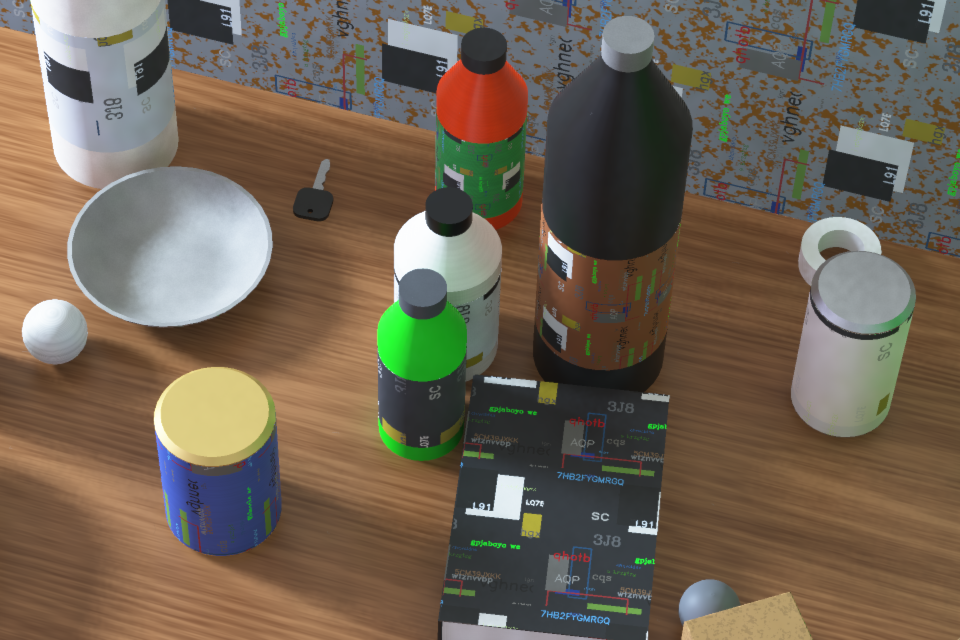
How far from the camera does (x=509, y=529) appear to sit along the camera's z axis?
5.663 ft

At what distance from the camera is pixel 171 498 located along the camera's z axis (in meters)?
1.71

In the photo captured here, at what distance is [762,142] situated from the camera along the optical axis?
2.17 metres

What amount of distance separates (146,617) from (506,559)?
8.95 inches

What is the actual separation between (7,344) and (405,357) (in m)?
0.30

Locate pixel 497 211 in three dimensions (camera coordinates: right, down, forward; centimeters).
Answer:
(1.2, -7.5, 189.4)

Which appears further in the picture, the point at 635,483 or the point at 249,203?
the point at 249,203

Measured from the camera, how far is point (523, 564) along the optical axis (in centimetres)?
171.1

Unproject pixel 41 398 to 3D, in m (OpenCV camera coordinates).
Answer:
(-0.289, 0.052, 1.815)

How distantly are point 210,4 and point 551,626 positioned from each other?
75.5cm

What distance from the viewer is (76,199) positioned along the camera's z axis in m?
1.92

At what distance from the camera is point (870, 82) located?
208.4cm

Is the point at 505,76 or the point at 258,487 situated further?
the point at 505,76

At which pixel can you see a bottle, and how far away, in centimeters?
(611, 217), 166.5 centimeters

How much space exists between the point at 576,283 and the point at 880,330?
0.19 meters

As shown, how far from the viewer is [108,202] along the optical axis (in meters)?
1.89

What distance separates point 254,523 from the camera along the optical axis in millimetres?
1723

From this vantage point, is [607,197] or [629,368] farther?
[629,368]
